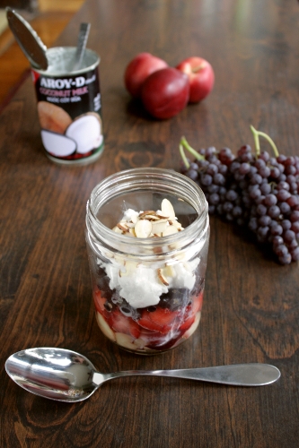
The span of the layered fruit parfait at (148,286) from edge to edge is 7.2cm.
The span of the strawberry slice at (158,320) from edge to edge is 1.7cm.
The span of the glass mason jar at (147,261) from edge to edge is 7.7cm.
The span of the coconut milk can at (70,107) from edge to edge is 5.9cm.
